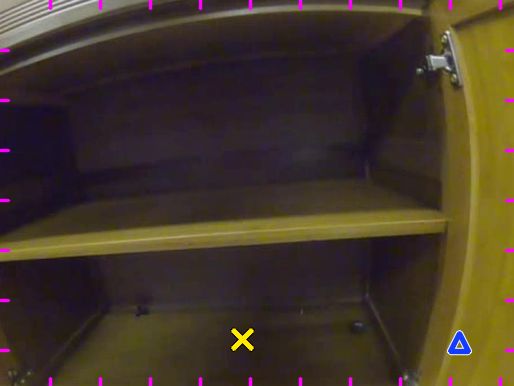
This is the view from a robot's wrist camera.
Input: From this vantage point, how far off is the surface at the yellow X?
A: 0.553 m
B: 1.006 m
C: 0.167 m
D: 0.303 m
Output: A
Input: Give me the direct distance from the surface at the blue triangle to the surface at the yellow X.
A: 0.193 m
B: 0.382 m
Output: B
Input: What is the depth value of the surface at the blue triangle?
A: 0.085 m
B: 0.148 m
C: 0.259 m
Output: C
